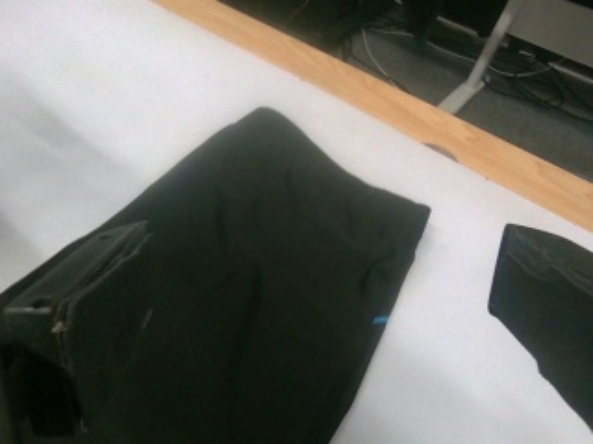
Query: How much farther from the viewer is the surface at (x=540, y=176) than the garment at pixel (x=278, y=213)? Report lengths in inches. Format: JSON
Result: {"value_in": 4.5}
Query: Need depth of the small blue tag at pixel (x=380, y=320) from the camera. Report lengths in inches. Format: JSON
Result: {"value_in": 9.6}
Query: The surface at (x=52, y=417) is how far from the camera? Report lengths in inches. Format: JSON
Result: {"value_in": 2.4}
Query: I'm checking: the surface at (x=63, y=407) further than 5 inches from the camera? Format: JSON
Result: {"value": false}
